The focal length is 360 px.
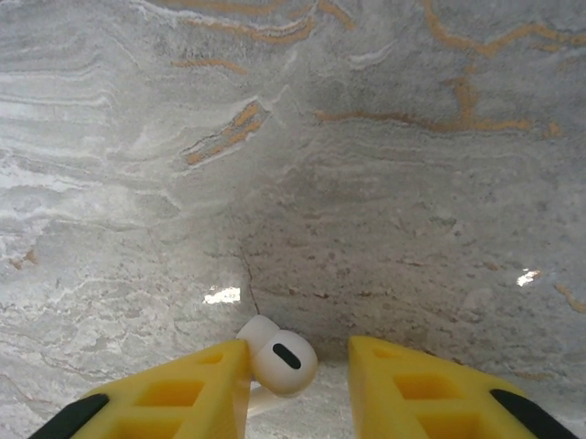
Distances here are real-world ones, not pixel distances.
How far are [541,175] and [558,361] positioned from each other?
0.04 m

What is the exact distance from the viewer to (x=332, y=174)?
0.08 meters

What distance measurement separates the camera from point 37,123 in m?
0.10

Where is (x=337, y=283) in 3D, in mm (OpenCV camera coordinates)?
(11, 16, 89)

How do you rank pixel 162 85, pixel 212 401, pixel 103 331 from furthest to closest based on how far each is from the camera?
pixel 103 331 → pixel 162 85 → pixel 212 401

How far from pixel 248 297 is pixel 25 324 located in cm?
8.4

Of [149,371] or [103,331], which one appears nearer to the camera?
[149,371]

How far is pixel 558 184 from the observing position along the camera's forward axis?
71mm

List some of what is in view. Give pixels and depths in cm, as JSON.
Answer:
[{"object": "white earbud", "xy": [282, 365], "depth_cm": 8.9}]

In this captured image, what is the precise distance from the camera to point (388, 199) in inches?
3.15

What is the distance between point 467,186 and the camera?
2.96 inches

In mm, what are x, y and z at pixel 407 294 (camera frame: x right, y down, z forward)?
(27, 18, 85)

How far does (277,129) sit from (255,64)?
1.5 centimetres

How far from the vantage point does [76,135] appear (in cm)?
9.4

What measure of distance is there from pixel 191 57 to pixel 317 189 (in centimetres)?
4.2

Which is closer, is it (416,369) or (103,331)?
(416,369)

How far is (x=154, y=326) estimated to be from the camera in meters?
0.11

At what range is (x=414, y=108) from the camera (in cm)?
7.3
